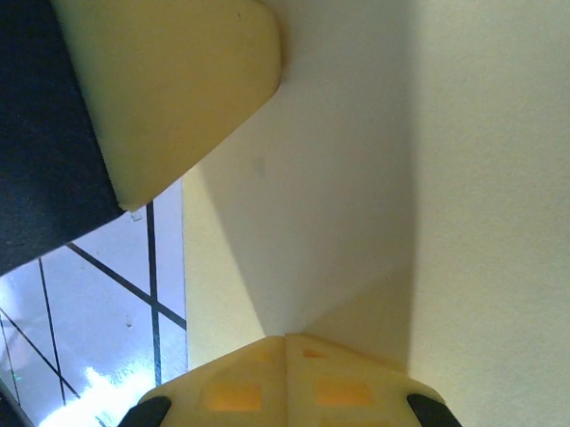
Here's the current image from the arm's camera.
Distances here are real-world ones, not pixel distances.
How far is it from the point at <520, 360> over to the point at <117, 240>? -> Approximately 4.8 in.
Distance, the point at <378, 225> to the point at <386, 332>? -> Approximately 0.9 in.
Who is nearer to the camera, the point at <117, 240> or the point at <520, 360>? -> The point at <520, 360>.
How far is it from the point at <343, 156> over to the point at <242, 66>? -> Approximately 1.0 in.
